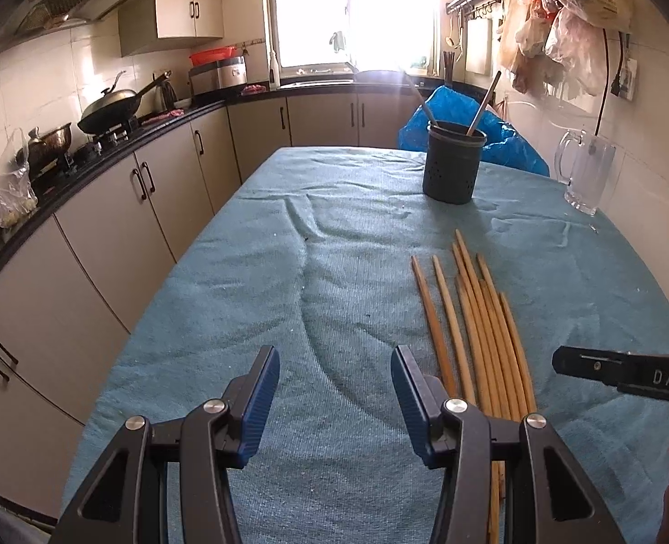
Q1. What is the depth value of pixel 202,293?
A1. 23.4 centimetres

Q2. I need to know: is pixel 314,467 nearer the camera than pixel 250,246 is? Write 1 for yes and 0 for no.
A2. 1

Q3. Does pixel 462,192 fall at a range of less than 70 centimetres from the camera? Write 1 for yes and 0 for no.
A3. 1

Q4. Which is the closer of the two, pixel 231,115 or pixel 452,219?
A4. Pixel 452,219

